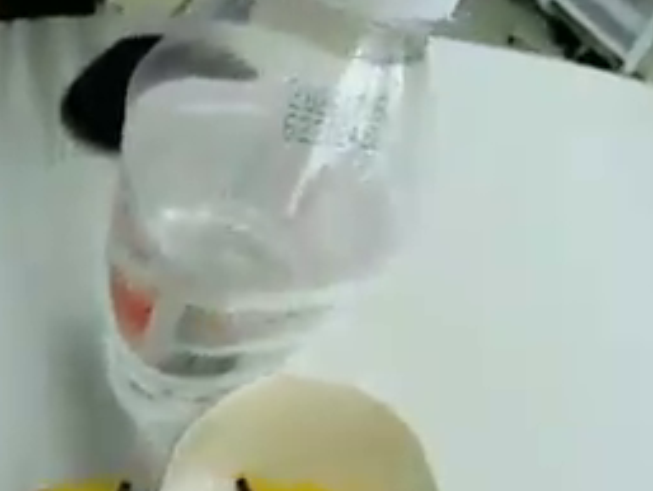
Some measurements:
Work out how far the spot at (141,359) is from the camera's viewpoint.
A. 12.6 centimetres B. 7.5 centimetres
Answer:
A. 12.6 centimetres
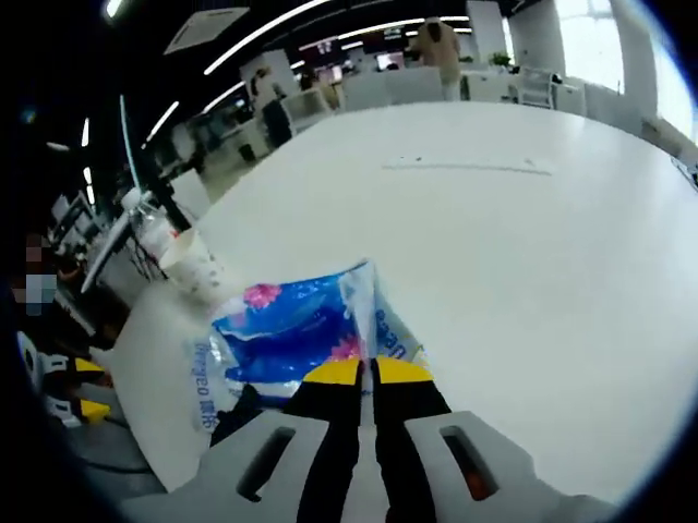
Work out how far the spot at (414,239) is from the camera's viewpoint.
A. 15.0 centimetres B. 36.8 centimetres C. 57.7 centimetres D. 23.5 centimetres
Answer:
D. 23.5 centimetres
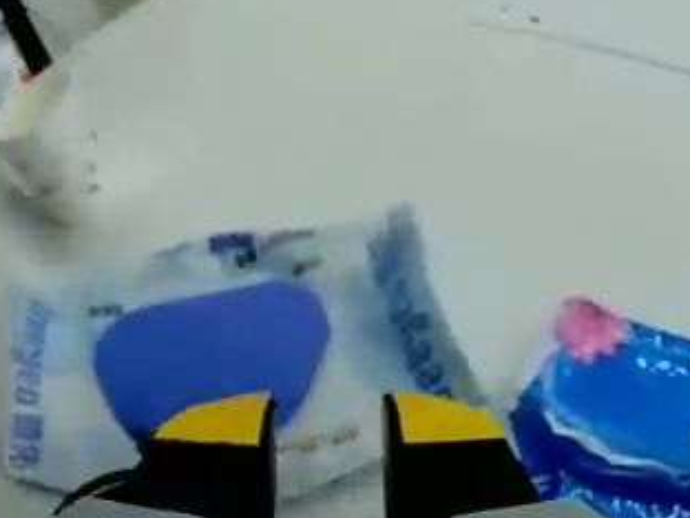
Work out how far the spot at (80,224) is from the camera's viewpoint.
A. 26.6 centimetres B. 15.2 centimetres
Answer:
A. 26.6 centimetres
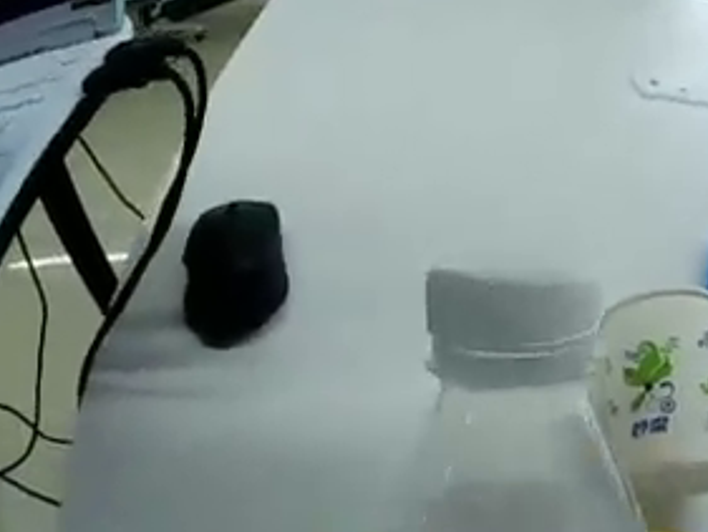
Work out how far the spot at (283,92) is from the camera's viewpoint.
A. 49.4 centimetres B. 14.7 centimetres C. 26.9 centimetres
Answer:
A. 49.4 centimetres
